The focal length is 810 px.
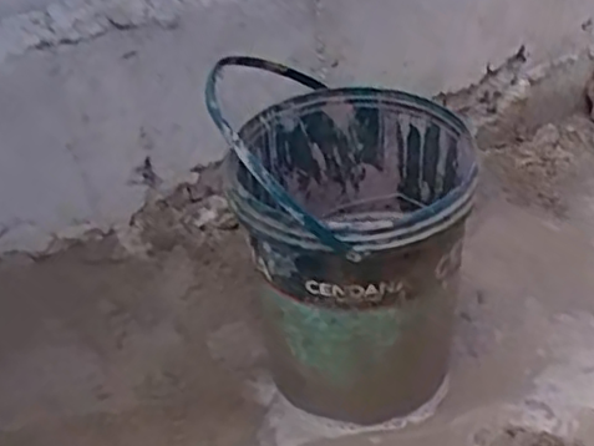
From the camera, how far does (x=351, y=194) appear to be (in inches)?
48.10

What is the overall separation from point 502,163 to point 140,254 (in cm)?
74.6

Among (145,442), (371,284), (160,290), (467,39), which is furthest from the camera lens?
(467,39)

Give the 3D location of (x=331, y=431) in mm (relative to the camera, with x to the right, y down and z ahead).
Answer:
(47, 283, 1102)

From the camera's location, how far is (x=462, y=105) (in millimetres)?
1583

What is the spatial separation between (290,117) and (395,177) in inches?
7.07

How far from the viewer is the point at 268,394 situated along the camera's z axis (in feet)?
3.83

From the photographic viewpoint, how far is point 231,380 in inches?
46.67

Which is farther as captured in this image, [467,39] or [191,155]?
[467,39]

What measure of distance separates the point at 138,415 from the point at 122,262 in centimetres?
34.5

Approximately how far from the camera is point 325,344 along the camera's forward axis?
1029mm

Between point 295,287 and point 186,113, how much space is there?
0.46 m

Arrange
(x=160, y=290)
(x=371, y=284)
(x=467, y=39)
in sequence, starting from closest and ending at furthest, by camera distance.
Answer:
(x=371, y=284), (x=160, y=290), (x=467, y=39)

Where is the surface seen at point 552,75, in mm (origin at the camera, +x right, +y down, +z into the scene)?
(524, -303, 1646)

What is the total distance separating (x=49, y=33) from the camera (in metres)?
1.24

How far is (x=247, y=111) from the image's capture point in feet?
3.93

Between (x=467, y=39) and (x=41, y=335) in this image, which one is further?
(x=467, y=39)

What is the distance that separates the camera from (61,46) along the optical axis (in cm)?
125.5

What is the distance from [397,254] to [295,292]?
5.62 inches

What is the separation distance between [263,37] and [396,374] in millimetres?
600

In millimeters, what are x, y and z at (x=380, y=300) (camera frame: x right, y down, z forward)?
(98, 92, 954)

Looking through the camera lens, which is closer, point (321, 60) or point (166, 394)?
point (166, 394)

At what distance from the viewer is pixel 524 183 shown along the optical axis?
163.8cm
